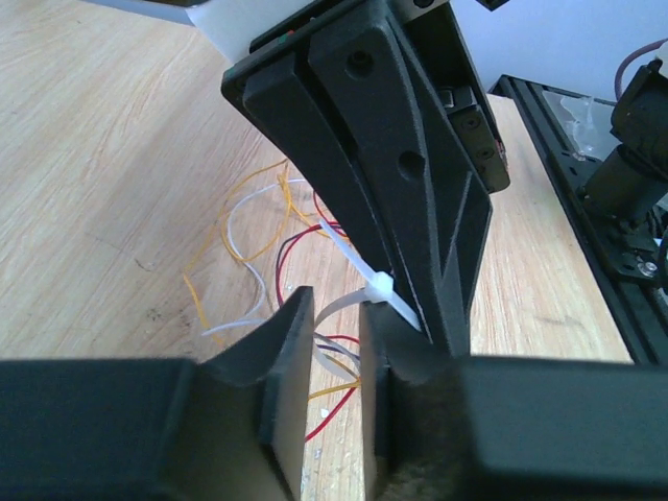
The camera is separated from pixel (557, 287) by 35.2 centimeters.
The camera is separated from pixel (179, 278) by 28.5 centimeters.
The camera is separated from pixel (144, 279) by 27.9 centimeters.
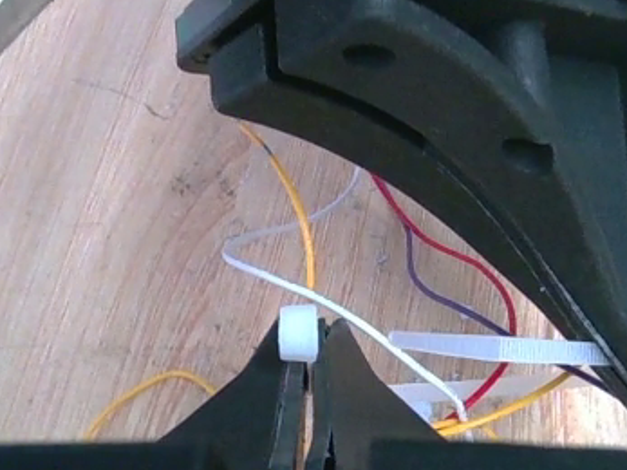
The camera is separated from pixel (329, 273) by 25.2 centimeters.
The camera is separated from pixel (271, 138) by 28.6 centimeters.
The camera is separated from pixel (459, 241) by 24.4 centimeters.
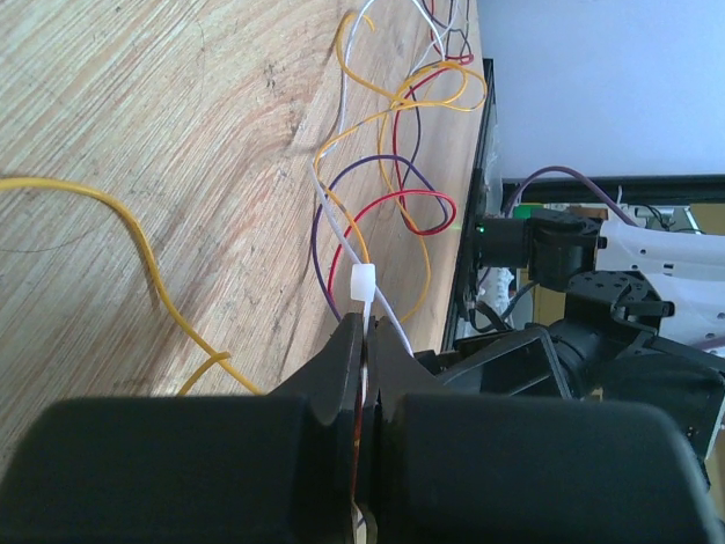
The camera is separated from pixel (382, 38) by 27.2 centimeters.
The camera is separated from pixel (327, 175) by 21.7 centimeters.
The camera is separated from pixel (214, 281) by 14.7 centimeters.
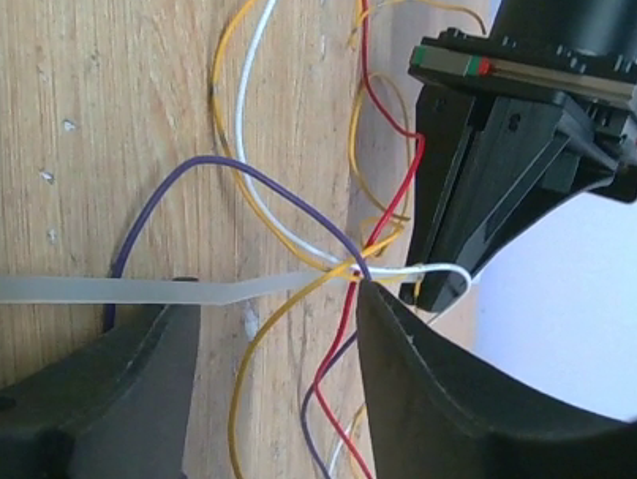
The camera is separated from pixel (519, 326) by 65.4 centimeters.
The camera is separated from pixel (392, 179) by 32.2 centimeters.
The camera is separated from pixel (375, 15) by 27.9 centimeters.
